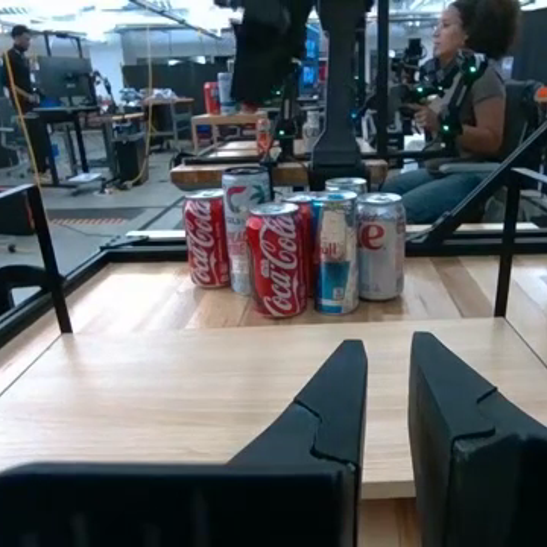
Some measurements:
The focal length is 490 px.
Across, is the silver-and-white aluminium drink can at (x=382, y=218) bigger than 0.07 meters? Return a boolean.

false

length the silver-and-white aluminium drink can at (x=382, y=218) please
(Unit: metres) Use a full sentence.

A ruler laid along the silver-and-white aluminium drink can at (x=382, y=218) would read about 0.128 meters.

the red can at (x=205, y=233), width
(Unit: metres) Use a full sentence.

The width across the red can at (x=205, y=233) works out to 0.054 meters.

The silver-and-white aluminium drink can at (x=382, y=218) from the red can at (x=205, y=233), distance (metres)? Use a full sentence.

The estimated distance from the red can at (x=205, y=233) to the silver-and-white aluminium drink can at (x=382, y=218) is 0.228 meters.

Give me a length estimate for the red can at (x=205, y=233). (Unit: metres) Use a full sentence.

A ruler laid along the red can at (x=205, y=233) would read about 0.126 meters.

